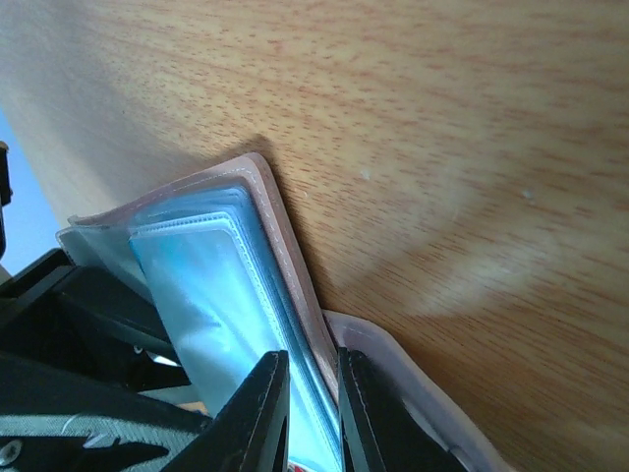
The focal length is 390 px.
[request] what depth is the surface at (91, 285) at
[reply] 14.8 centimetres
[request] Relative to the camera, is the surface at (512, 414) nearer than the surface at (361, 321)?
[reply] yes
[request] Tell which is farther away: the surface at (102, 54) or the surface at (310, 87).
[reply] the surface at (102, 54)
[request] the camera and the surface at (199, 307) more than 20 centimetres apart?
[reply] no
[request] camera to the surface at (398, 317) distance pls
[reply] 7.7 centimetres
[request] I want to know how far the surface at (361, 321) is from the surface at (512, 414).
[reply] 3.3 centimetres
